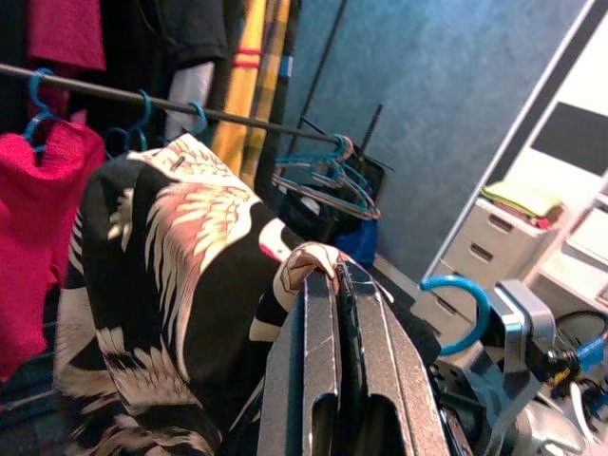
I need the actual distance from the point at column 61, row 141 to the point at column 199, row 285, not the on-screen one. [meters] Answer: 0.55m.
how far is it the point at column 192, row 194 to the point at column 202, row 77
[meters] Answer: 0.59m.
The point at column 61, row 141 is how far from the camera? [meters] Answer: 0.56m.
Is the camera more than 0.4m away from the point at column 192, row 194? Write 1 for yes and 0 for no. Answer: 0
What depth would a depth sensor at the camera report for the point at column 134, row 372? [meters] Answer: 0.19m.
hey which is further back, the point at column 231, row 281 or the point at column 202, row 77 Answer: The point at column 202, row 77.
